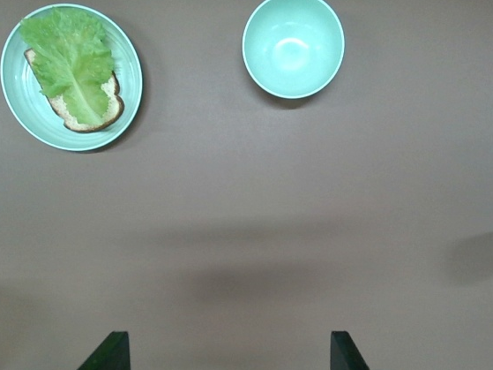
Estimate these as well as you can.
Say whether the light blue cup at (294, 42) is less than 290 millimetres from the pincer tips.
No.
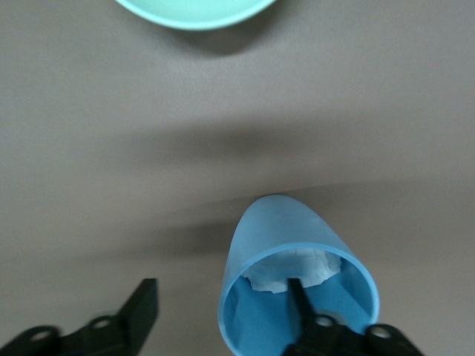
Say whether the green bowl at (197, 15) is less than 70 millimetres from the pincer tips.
No.
